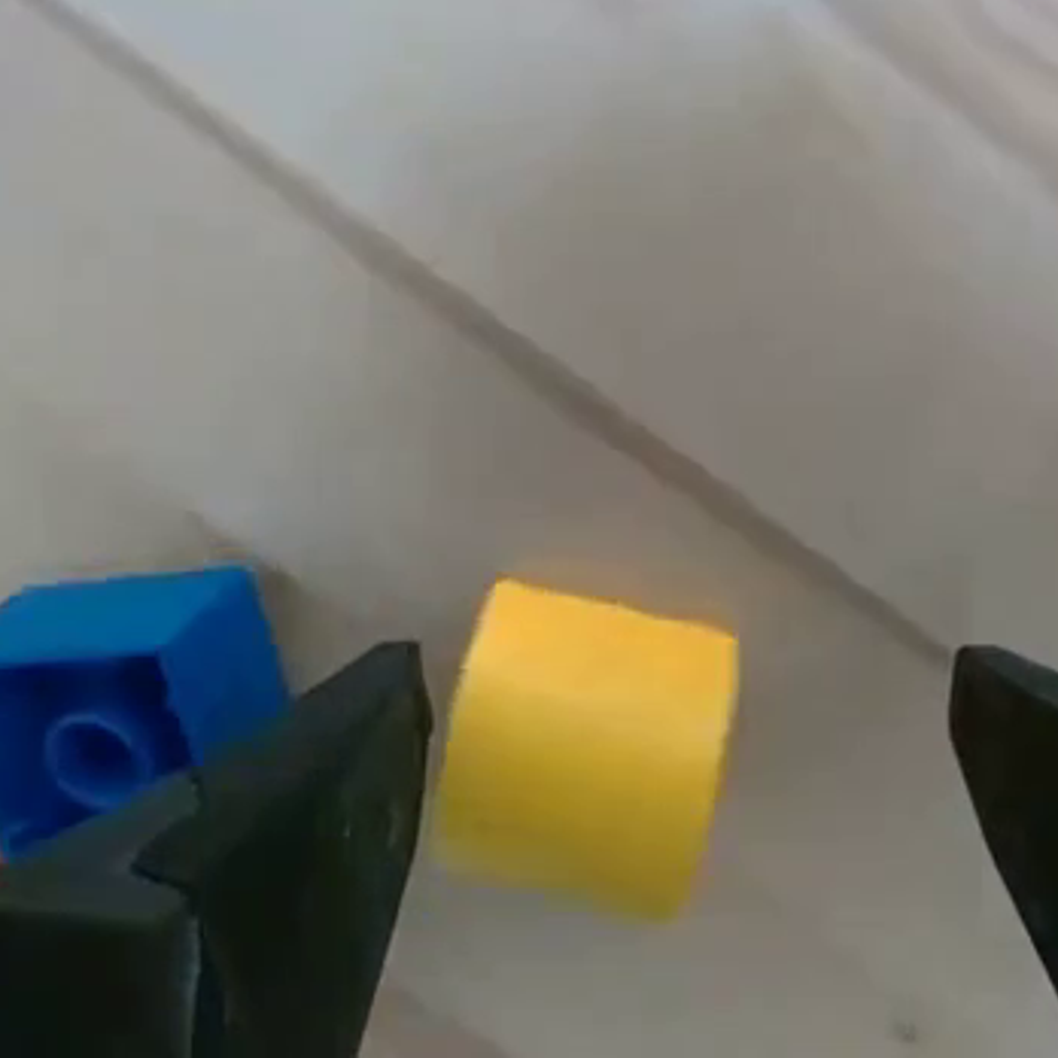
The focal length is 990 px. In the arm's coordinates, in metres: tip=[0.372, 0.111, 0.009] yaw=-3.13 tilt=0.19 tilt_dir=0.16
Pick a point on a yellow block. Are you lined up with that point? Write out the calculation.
Yellow block: pixel (597, 688)
Where the gripper would land: (699, 683)
Error right in the image: about -0.011 m
Error up in the image: about 0.001 m
Image right, in the arm's axes = (cos(yaw), sin(yaw)) = (cos(-3.13), sin(-3.13)) = (-1.000, -0.012)
Image up, in the arm's axes = (-sin(yaw), cos(yaw)) = (0.012, -1.000)
Move = error right * image right + error up * image up = -0.011 * (-1.000, -0.012) + 0.001 * (0.012, -1.000) = (0.011, -0.001) m
Goal = tip + move = (0.372, 0.111) + (0.011, -0.001) = (0.383, 0.110) m
Length of the move = sqrt(0.011^2 + (-0.001)^2) = 0.011 m
Lined up (within 0.02 m)? 0.011 < 0.02, so yes
